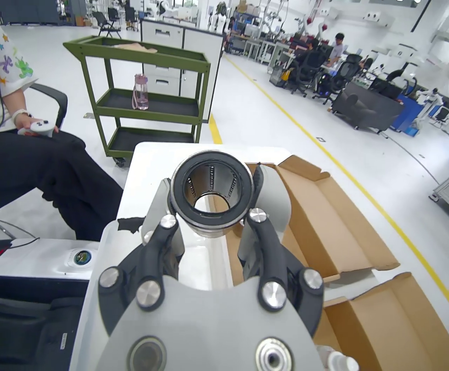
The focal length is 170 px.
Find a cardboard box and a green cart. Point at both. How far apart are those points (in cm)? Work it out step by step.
Cardboard box: at (328, 233), depth ~ 37.7 cm
Green cart: at (169, 108), depth ~ 119.2 cm
Gap across the image ~ 87.6 cm
Depth gap = 119.2 - 37.7 = 81.5 cm
Distance = sqrt(gap across the image**2 + depth gap**2) = sqrt(87.6**2 + 81.5**2) = 119.6 cm
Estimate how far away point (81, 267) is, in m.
0.49
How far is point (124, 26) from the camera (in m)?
4.35
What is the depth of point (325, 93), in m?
3.70
